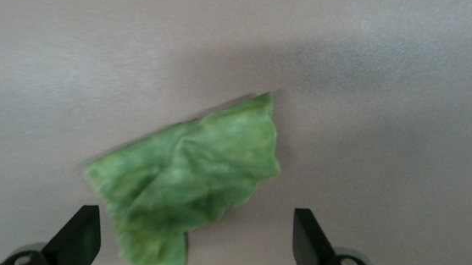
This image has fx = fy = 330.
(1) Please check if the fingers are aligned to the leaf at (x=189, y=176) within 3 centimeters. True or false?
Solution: true
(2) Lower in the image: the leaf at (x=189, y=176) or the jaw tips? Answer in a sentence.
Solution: In the image, the jaw tips appear lower than the leaf at (x=189, y=176).
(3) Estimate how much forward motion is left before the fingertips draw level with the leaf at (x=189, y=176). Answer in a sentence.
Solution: Along the gripper's pointing direction, the leaf at (x=189, y=176) lies ahead of the fingertips by 0.022 meters.
